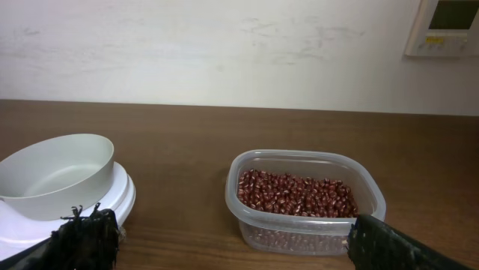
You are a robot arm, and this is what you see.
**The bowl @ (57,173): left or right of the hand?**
left

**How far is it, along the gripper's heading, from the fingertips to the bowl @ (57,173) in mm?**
roughly 194 millimeters

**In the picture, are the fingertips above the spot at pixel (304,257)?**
yes

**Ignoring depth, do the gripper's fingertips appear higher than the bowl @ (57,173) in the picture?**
no

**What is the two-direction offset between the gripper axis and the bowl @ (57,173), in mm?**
left: 239 millimeters / down: 108 millimeters

